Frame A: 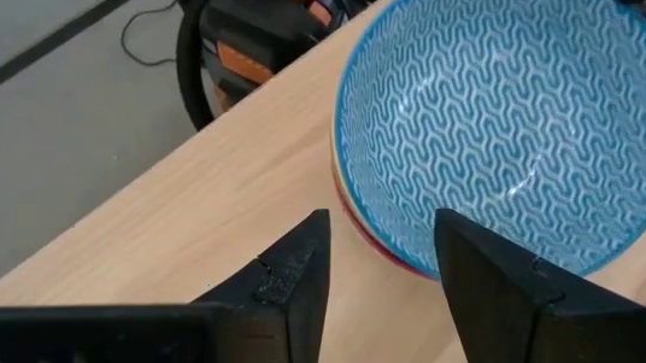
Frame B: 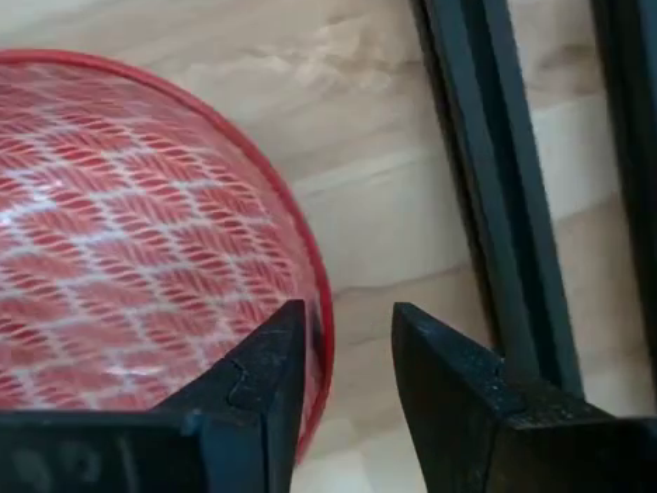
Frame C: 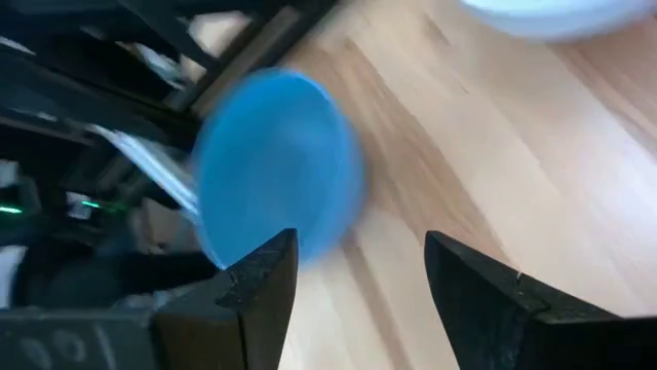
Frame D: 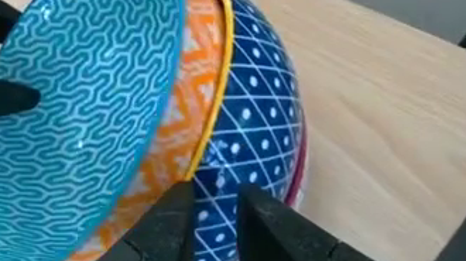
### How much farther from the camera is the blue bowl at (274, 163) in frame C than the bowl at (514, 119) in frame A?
14.6 cm

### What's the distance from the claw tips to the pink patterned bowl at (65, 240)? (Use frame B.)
~9.3 cm

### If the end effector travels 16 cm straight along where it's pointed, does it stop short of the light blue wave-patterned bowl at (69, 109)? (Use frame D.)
Nope

